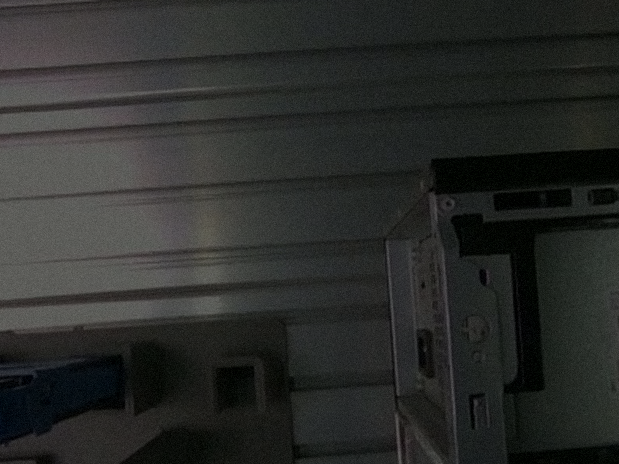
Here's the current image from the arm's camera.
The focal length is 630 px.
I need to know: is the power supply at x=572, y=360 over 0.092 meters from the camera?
Yes

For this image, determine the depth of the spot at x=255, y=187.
0.381 meters

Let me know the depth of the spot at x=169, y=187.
0.383 meters

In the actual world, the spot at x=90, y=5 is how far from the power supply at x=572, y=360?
0.346 meters

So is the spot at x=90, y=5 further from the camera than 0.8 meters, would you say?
No

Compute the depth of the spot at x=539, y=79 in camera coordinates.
0.384 meters

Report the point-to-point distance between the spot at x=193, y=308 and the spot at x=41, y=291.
0.092 meters

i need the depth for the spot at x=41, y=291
0.378 meters

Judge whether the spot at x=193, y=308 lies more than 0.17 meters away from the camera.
Yes

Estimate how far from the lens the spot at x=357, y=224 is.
0.377 meters

